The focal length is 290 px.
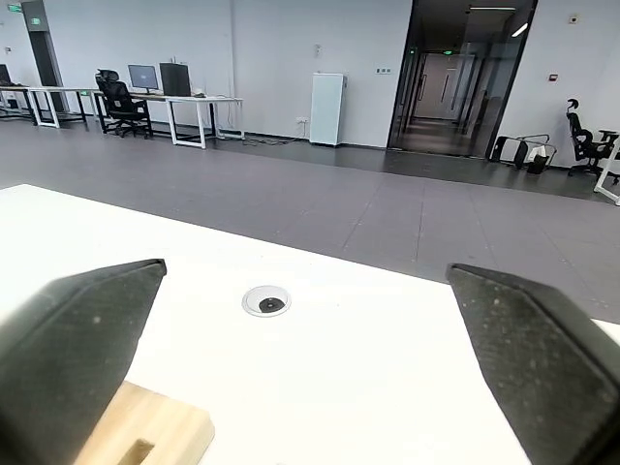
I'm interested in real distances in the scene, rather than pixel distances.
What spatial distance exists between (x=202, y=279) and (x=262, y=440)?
0.214 metres

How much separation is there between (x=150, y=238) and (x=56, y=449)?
451 millimetres

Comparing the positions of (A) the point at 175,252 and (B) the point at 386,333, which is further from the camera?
(A) the point at 175,252

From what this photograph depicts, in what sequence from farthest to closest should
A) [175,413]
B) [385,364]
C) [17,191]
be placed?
[17,191]
[385,364]
[175,413]

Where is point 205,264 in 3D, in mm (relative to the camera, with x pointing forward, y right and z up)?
(398, -139, -22)

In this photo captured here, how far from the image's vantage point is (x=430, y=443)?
0.683 ft

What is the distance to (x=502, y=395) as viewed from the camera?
2.74 inches

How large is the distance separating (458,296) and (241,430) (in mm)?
191

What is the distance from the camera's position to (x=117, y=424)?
185 millimetres

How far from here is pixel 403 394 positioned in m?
0.240

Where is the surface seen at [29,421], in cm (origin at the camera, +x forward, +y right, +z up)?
(4.8, -4.7, -2.9)

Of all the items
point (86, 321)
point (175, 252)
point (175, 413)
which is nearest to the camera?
point (86, 321)

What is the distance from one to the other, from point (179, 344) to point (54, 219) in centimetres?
41.3

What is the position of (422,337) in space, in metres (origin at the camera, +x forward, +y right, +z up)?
(0.297, 0.115, -0.090)

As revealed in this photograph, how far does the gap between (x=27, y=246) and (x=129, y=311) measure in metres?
0.498

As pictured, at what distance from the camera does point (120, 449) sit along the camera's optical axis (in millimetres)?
172

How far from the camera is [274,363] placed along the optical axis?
261 millimetres

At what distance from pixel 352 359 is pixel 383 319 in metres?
0.069

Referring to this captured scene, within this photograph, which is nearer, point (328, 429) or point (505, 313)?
point (505, 313)

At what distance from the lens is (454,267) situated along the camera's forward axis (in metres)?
0.090

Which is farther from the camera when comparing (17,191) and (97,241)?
(17,191)

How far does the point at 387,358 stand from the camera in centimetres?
27.2

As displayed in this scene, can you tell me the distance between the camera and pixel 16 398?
46 mm
